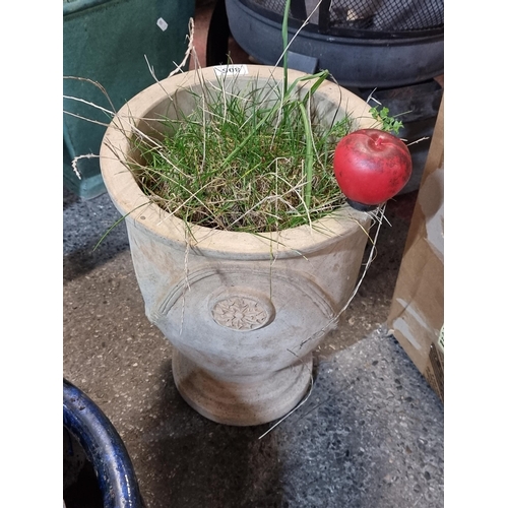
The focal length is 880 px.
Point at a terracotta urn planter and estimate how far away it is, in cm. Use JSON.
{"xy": [235, 275], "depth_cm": 109.4}
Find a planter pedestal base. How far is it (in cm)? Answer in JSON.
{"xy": [241, 391], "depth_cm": 141.0}
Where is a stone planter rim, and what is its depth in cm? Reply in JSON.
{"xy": [201, 234], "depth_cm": 106.5}
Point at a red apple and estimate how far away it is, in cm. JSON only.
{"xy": [371, 167], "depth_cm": 101.1}
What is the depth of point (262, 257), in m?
1.056
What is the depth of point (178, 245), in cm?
107.0
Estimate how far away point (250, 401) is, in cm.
141.7
